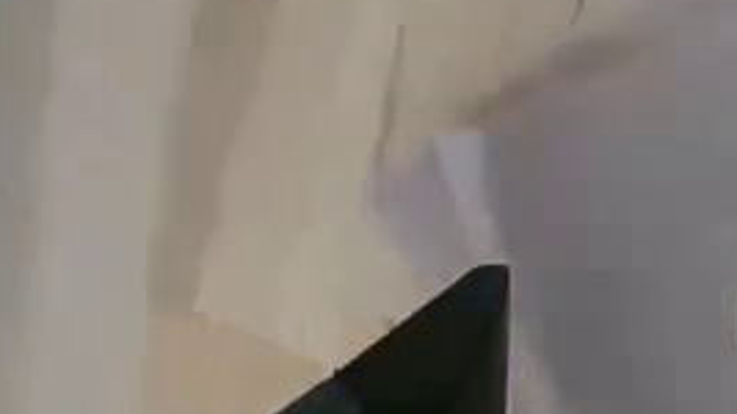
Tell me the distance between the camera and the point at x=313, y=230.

about 17.1 cm

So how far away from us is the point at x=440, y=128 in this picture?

about 15.4 cm

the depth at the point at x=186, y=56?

about 17.6 cm

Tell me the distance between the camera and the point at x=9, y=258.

about 20.9 cm

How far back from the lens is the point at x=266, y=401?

about 18.4 cm

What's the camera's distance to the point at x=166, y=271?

about 18.9 cm

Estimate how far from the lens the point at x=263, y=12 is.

about 16.6 cm

